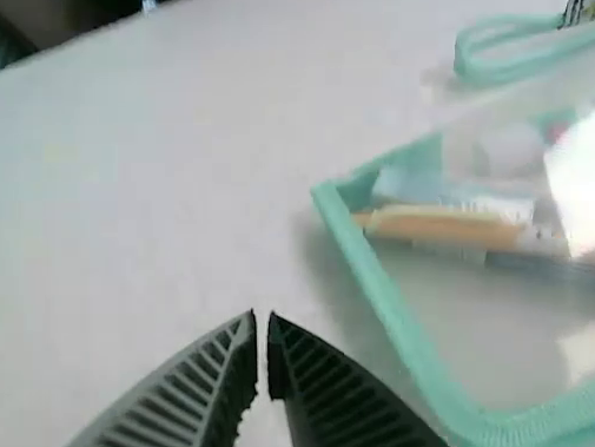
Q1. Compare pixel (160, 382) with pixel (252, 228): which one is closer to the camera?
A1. Pixel (160, 382)

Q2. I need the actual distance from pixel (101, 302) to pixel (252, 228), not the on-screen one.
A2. 82 mm

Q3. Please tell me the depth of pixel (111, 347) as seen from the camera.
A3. 239 mm

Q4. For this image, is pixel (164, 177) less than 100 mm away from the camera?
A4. No

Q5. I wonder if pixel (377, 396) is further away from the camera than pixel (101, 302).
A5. No

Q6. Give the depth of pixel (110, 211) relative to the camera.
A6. 289 mm

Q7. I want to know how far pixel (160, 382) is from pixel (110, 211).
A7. 203 mm

